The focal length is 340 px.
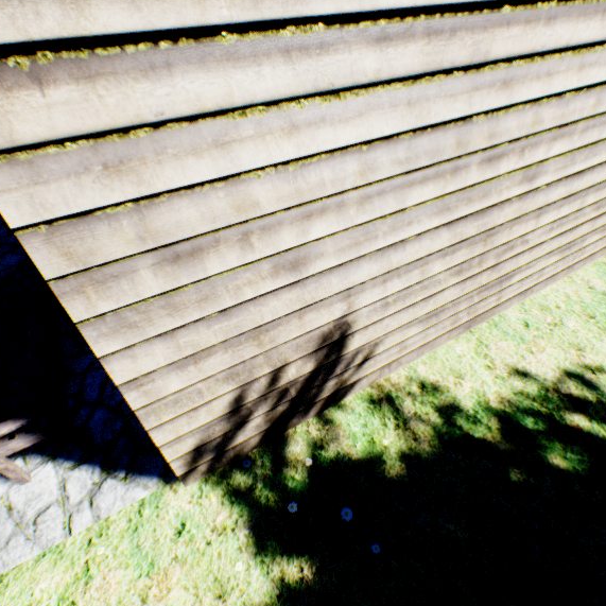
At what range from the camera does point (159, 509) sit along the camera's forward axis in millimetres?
2552

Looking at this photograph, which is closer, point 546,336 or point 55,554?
point 55,554

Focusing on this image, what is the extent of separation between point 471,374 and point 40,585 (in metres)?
3.88

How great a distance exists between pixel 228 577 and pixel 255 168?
2.58m

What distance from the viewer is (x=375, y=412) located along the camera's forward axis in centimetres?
316

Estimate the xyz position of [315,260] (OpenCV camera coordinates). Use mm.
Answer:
(69, -243, 1966)

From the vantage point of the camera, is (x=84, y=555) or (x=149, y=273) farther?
(x=84, y=555)

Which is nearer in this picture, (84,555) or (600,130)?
(84,555)

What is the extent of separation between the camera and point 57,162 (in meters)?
1.08

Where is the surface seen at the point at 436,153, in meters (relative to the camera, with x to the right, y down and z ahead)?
(0.76, -0.85, 1.98)

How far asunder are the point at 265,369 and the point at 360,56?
1.80 metres

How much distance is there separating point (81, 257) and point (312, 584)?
2.43 m

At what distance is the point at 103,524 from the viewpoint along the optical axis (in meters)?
2.48

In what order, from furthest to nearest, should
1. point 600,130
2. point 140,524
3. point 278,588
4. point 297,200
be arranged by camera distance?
point 600,130, point 140,524, point 278,588, point 297,200

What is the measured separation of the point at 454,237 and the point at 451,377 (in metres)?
1.53

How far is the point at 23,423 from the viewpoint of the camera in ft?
7.69

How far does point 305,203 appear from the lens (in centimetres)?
169

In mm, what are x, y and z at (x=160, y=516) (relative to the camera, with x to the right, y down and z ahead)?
(-1087, 1626, 2520)

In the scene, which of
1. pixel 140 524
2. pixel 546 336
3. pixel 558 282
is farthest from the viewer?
pixel 558 282

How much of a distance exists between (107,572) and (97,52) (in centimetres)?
299

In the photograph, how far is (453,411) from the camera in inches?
124

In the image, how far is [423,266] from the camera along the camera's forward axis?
262cm

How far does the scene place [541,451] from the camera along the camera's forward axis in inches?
113
